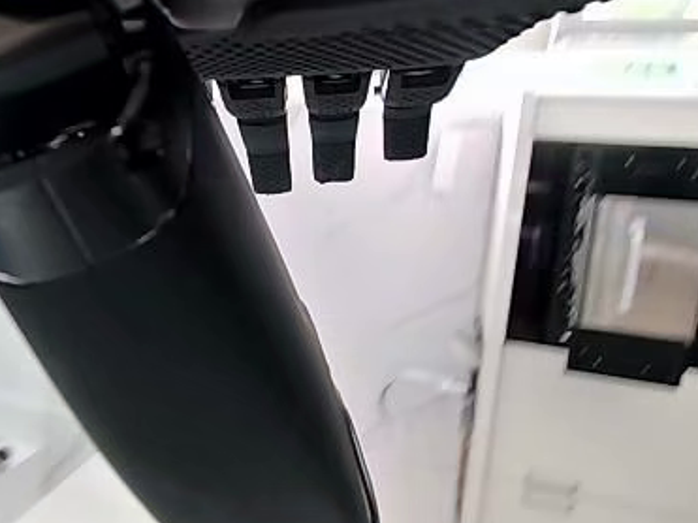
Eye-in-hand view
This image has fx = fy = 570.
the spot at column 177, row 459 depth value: 0.07 m
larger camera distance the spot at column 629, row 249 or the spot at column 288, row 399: The spot at column 629, row 249
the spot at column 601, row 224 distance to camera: 1.28 m
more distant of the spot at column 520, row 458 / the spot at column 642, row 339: The spot at column 520, row 458
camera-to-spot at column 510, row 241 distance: 1.55 m
